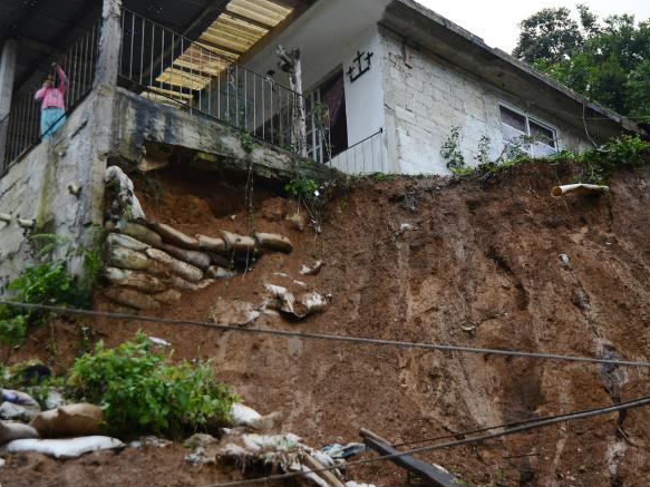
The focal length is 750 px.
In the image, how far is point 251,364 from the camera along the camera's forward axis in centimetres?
680

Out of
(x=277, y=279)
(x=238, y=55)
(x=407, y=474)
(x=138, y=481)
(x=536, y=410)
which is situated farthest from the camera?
(x=238, y=55)

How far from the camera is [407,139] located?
1073 cm

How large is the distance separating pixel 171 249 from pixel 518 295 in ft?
11.5

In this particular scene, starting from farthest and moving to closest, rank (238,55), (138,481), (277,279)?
1. (238,55)
2. (277,279)
3. (138,481)

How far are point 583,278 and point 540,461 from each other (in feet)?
8.05

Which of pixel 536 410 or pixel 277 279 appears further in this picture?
pixel 277 279

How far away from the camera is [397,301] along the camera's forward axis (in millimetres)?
7765

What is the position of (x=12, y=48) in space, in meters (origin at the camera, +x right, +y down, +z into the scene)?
(-4.27, -2.68, 10.03)

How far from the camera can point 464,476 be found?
572cm

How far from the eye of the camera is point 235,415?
18.6 feet

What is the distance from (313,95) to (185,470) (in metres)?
8.41

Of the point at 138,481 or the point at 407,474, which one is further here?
the point at 407,474

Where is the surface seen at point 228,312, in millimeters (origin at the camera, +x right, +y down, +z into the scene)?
(-956, 680, 7304)

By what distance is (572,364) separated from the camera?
276 inches

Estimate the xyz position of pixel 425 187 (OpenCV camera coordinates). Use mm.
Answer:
(1161, -649, 9067)

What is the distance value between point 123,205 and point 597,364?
4585mm

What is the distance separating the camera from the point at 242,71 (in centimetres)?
1206

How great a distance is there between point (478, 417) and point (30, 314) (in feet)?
13.5

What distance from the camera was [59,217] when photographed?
7.46m

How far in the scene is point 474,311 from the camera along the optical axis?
7597 mm

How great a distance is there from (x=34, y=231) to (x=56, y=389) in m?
2.79

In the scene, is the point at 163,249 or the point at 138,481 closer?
the point at 138,481
